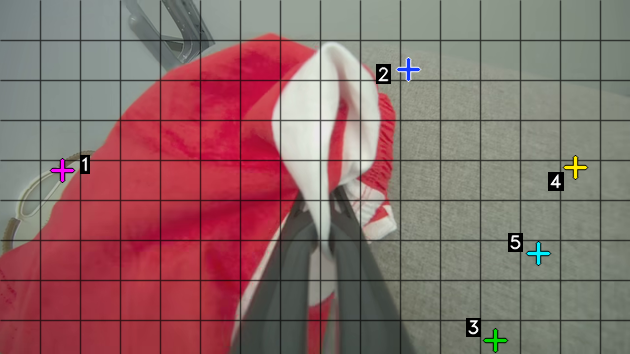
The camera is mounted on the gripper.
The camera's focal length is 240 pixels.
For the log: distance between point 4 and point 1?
0.704 m
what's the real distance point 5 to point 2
0.118 m
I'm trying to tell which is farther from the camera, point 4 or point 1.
point 1
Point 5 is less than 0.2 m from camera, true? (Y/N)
Y
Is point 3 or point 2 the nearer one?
point 3
